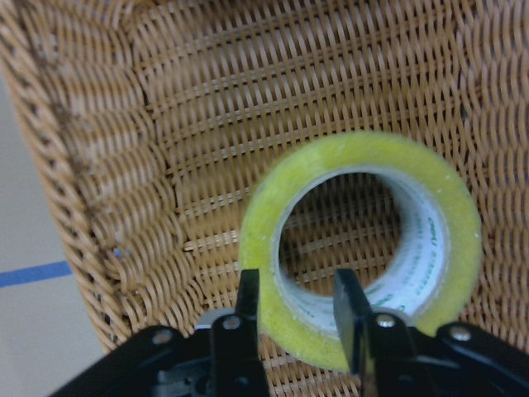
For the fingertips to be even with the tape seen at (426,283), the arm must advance 28 millimetres.
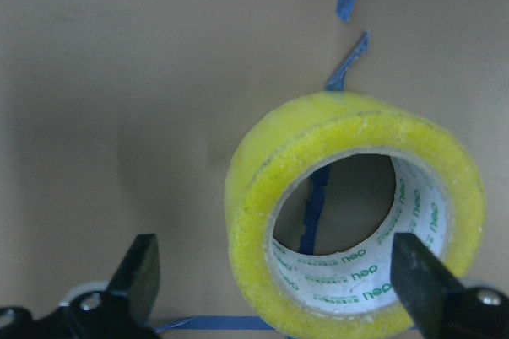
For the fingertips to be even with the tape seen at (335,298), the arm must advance 22 millimetres.
